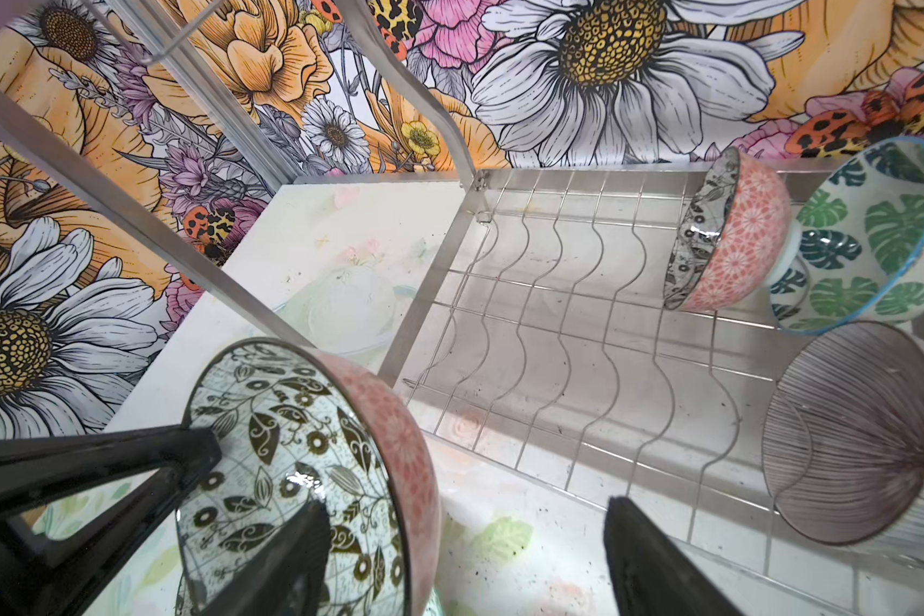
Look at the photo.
Is it false that the pink bowl @ (738, 237) sits left of the photo's centre?
1: no
2: yes
2
For the part of the green-leaf bowl @ (883, 231) to be deleted by the crop, which half of the frame should be trimmed off, left or right?
1: left
2: right
2
